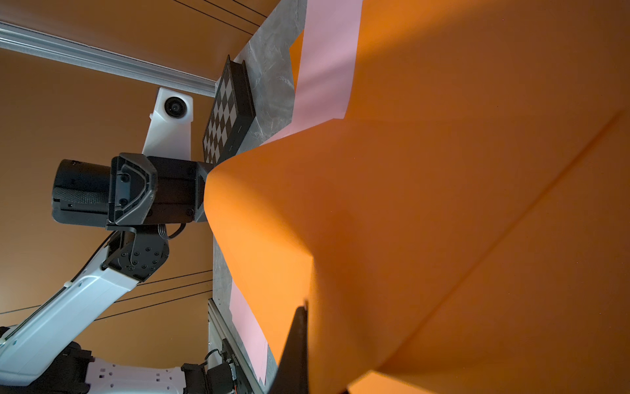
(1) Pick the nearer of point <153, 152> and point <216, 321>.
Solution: point <153, 152>
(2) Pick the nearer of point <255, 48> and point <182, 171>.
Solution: point <182, 171>
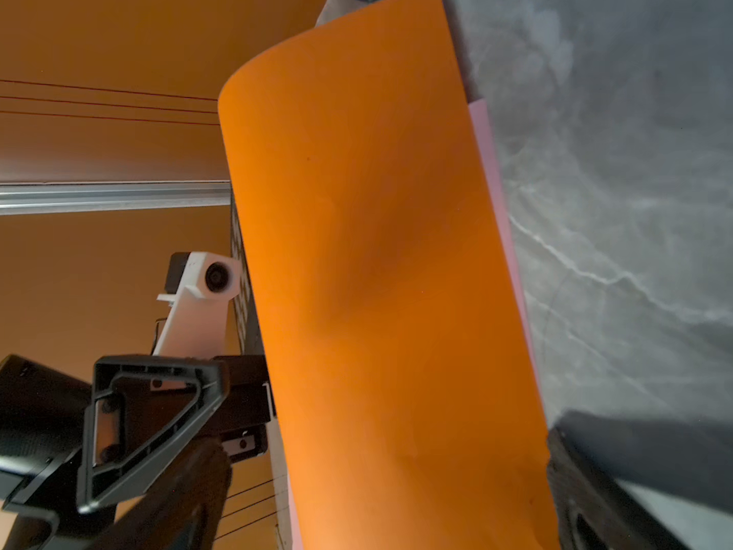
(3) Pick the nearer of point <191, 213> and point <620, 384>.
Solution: point <620, 384>
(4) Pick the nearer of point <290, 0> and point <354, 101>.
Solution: point <354, 101>
